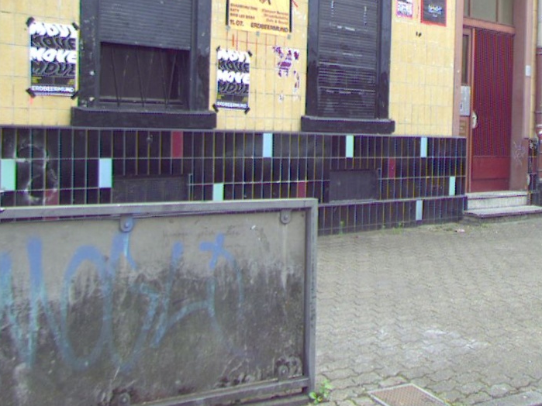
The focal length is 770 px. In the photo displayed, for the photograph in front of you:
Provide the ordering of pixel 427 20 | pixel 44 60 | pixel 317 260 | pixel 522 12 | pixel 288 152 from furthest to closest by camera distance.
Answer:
pixel 522 12
pixel 427 20
pixel 288 152
pixel 317 260
pixel 44 60

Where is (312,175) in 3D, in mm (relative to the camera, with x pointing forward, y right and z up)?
(8568, 479, 294)

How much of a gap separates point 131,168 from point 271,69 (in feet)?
6.54

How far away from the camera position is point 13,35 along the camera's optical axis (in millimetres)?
6449

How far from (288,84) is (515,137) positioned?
15.8ft

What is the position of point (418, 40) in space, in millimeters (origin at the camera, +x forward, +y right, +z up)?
(9711, 1906, 2008)

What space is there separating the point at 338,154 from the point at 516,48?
434cm

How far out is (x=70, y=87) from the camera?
22.1ft

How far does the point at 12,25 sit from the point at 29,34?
0.15 metres

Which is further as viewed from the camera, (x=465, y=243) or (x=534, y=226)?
(x=534, y=226)

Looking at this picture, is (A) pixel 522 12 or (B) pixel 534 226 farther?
(A) pixel 522 12

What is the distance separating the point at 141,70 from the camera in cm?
746

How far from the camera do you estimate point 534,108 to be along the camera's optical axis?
1159 centimetres

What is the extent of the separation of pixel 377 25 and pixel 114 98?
3.56 metres

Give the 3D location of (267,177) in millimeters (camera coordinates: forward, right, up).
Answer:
(8179, -34, 270)

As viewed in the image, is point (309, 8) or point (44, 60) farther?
point (309, 8)

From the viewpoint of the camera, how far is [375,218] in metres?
9.20

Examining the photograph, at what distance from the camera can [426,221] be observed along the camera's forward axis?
32.3 feet

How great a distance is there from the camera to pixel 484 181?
11.2 metres

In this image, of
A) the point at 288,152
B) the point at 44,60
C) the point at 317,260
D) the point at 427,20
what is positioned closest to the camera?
the point at 44,60

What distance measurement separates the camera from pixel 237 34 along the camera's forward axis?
310 inches

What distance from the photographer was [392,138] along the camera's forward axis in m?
9.40

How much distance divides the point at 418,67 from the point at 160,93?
374 centimetres
